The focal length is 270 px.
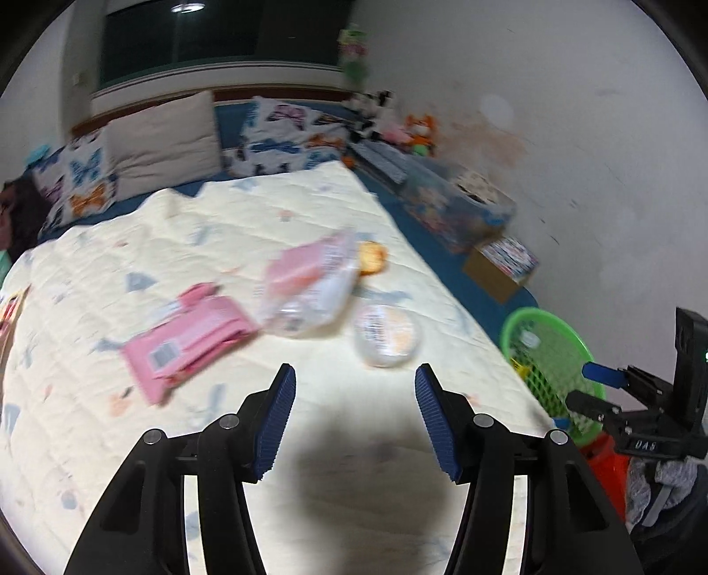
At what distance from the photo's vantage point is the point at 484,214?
839mm

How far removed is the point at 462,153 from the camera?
42.17 inches

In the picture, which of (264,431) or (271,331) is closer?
(264,431)

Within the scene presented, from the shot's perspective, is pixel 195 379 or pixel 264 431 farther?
pixel 195 379

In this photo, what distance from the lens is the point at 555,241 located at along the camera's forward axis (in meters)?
0.803

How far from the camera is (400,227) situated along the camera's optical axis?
1029 mm

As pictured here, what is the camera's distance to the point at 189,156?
1009 millimetres

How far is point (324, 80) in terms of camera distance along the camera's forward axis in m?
1.656

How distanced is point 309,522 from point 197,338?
0.572 feet

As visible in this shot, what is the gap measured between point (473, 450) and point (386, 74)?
6.355 feet

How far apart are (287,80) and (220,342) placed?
7.282 feet

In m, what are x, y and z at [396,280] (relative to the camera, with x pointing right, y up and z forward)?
(0.055, 0.026, 0.341)

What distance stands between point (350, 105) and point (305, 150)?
0.477m

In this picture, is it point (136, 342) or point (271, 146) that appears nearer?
point (136, 342)

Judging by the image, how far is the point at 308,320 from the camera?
0.239m

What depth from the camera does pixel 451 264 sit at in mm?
927

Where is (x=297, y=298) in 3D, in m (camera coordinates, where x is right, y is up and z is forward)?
(-0.051, 0.002, 0.244)

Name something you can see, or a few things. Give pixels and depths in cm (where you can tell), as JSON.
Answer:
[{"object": "quilt", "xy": [132, 247], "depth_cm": 29.1}, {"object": "orange peel", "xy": [371, 259], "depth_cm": 33.2}, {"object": "round tub", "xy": [387, 335], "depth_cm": 24.5}, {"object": "clear bag", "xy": [314, 278]}, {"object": "pink pack", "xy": [190, 340], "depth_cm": 20.3}]
